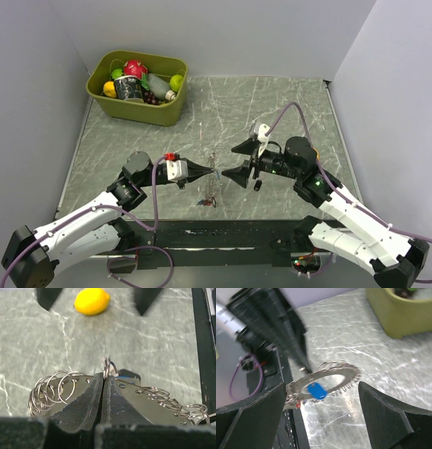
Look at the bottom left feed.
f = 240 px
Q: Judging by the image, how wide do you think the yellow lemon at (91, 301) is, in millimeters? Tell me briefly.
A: Somewhere near 83 mm.
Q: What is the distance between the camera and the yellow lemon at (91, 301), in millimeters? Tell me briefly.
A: Depth: 567 mm.
